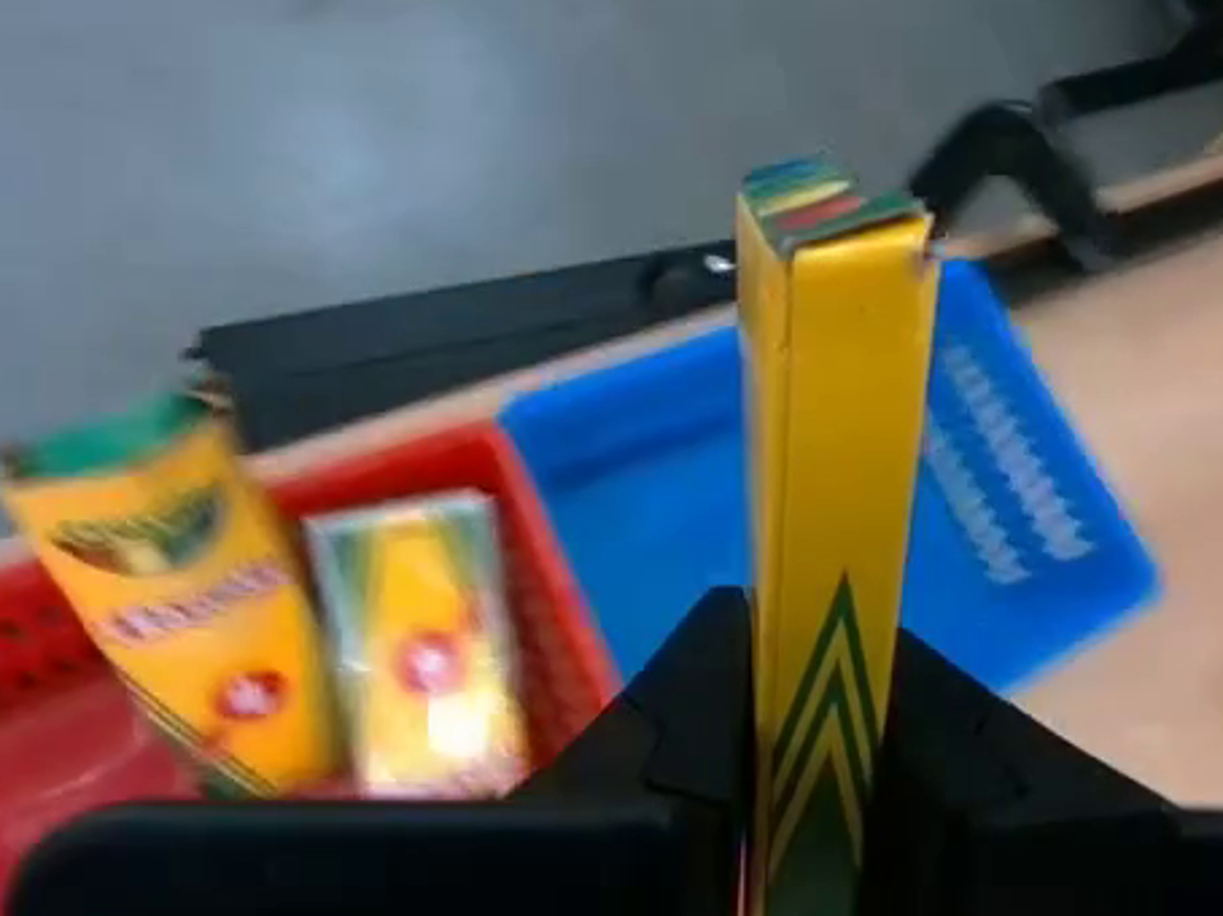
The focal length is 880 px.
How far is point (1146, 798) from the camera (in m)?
0.061
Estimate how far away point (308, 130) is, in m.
1.184
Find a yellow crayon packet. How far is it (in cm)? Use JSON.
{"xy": [402, 556], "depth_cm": 18.2}
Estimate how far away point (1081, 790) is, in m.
0.060
